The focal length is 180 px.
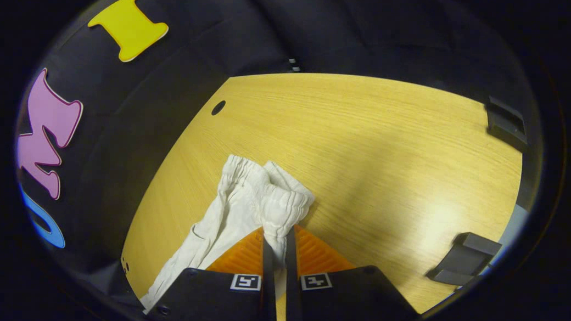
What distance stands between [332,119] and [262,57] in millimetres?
493

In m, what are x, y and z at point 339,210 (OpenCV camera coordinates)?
(0.056, 0.060, 0.170)

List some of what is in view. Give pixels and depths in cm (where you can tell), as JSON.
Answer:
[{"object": "table", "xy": [375, 148], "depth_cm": 18.1}, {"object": "gathered elastic waist", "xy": [266, 192]}, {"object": "trousers", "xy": [200, 247]}]

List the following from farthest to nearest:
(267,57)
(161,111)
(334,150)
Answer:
(267,57) > (161,111) > (334,150)

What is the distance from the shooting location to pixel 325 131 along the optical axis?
0.749 feet

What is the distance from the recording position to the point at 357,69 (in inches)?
20.72

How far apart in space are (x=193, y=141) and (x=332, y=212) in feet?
1.335

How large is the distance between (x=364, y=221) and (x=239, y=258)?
0.402 feet

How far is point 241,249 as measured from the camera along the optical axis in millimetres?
99

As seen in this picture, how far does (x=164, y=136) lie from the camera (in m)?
0.472

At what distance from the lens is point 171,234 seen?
11.65 inches

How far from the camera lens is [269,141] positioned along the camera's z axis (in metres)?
0.274

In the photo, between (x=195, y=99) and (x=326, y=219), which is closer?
(x=326, y=219)

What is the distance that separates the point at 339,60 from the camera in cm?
51.2

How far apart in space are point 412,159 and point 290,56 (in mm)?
614

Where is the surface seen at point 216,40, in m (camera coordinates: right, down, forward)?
(-0.230, -0.457, 0.426)

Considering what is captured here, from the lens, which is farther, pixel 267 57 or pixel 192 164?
pixel 267 57

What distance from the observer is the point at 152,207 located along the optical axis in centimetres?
39.9
